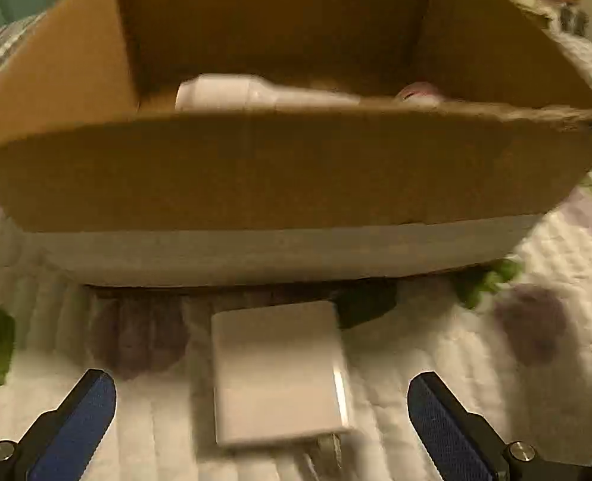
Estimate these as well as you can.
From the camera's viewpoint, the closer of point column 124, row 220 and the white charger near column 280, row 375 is point column 124, row 220.
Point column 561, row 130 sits 8.5 centimeters from the camera.
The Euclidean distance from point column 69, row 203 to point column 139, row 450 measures 9.3 centimeters.
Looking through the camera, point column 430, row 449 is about 9.0 centimeters away.
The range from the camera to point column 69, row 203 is 9.2 centimeters.
